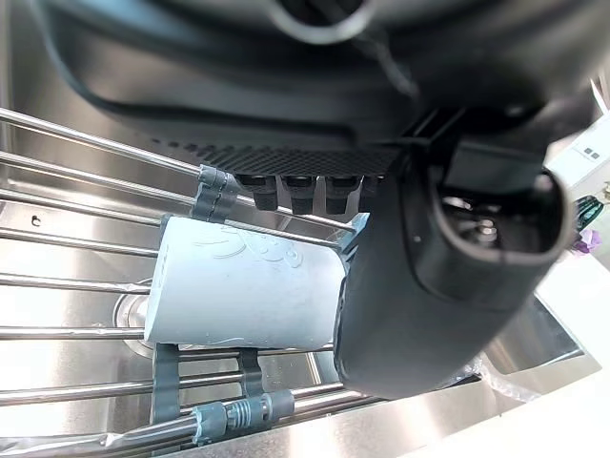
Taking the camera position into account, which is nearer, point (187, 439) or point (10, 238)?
point (187, 439)

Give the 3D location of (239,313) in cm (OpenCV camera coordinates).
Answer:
(-4.4, 3.9, 15.9)

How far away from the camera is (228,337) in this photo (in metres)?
0.16

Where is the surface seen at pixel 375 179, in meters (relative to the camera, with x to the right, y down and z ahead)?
(0.020, -0.022, 0.097)

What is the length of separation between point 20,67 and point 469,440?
0.50 m

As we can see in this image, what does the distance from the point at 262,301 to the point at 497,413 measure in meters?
0.24

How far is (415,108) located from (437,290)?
0.03m

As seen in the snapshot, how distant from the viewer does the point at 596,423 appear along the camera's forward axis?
33.8 cm

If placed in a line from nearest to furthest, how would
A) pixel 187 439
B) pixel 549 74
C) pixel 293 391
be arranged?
pixel 549 74 < pixel 187 439 < pixel 293 391

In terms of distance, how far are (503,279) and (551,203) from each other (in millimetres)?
17

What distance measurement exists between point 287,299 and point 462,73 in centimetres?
13.6

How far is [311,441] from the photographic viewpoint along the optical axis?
0.16 metres

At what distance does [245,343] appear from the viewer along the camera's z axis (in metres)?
0.16

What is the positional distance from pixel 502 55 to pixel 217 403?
0.18 m

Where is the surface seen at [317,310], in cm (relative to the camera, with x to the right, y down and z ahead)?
(0.0, 3.9, 16.4)

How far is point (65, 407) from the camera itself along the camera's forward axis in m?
0.14

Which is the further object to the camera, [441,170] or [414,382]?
[414,382]

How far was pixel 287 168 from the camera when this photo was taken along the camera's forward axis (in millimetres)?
75

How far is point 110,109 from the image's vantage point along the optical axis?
5.2 centimetres

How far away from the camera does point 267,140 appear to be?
0.199 ft

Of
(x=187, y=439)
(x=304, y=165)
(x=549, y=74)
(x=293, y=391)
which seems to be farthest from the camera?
(x=293, y=391)

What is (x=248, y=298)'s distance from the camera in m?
0.16

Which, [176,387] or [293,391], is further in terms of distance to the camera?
[293,391]
